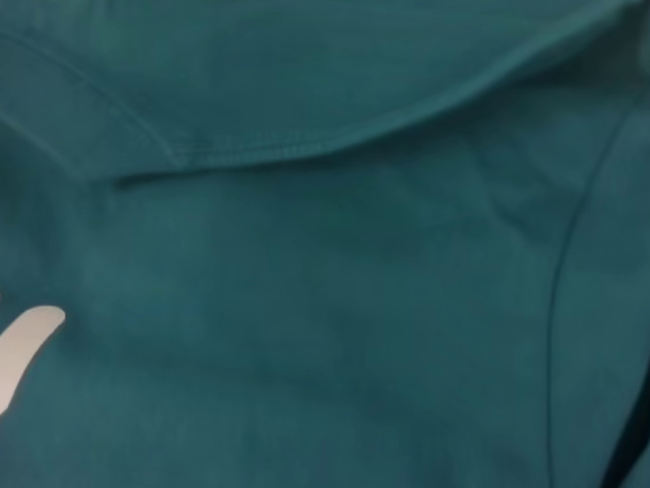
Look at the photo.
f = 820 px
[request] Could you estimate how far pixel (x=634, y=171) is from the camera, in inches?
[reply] 8.5 in
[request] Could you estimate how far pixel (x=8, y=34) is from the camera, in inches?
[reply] 10.1 in
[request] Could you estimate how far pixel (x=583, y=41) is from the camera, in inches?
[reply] 8.4 in
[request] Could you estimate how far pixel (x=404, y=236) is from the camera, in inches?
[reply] 8.7 in
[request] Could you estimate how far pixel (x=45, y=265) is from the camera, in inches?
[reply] 9.2 in
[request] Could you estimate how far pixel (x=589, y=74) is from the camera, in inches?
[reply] 8.9 in
